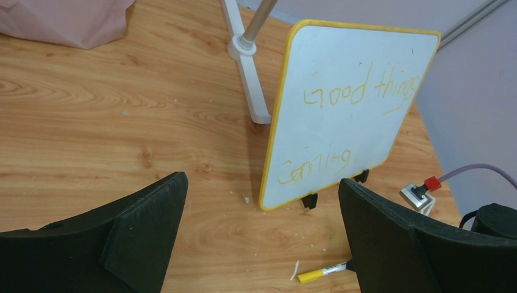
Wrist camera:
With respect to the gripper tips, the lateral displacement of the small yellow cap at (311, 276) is 77 mm right.
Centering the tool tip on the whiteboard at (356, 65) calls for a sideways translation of 124 mm right.
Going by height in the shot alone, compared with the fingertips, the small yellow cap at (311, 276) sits lower.
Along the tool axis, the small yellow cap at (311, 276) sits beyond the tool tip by 32 mm.
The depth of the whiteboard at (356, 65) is 360 mm.
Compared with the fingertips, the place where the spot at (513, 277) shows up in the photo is lower.
